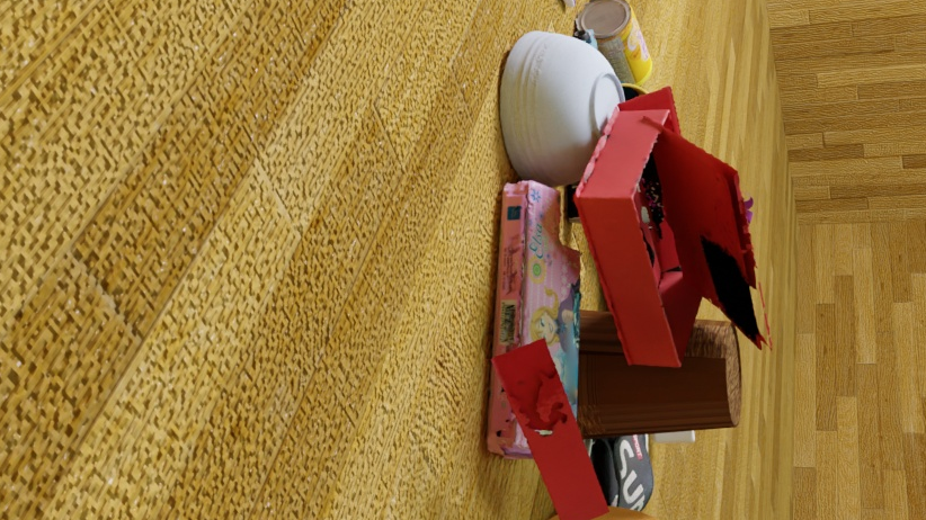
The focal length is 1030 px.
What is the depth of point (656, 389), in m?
0.959
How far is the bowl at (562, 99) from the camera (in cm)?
95.9
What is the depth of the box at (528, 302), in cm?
88.2
